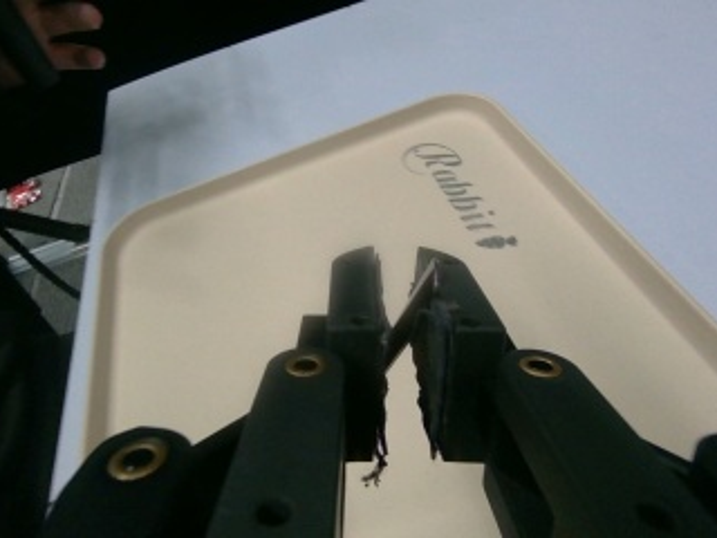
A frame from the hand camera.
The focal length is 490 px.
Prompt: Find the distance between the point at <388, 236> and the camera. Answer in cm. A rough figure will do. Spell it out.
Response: Twenty-seven centimetres.

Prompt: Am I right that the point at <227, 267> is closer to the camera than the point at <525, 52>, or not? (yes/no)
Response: Yes.

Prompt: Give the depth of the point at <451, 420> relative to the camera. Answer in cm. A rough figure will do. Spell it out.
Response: Eight centimetres.

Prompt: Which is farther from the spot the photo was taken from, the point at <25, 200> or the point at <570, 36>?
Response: The point at <25, 200>.

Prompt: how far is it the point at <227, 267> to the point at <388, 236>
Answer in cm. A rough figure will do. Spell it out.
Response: Nine centimetres.

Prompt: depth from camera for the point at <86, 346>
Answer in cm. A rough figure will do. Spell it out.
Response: Twenty-seven centimetres.

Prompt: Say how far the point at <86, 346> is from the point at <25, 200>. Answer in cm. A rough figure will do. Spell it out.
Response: One hundred sixty-eight centimetres.

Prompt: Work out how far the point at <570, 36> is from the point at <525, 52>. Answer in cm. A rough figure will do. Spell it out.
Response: Three centimetres.

